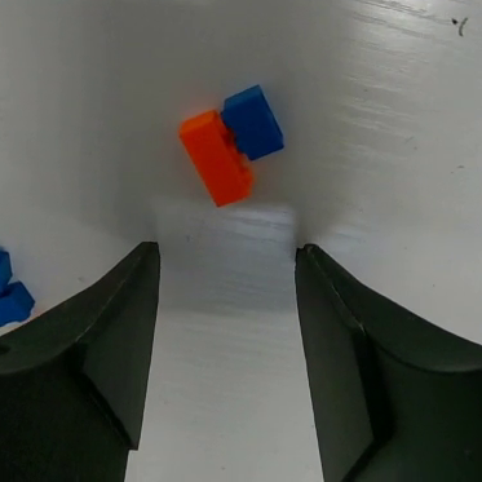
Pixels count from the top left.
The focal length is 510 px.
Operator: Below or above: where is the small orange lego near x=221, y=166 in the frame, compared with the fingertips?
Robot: above
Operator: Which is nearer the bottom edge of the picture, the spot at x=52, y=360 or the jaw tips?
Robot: the spot at x=52, y=360
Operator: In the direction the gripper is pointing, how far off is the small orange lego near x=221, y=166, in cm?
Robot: 0.7cm
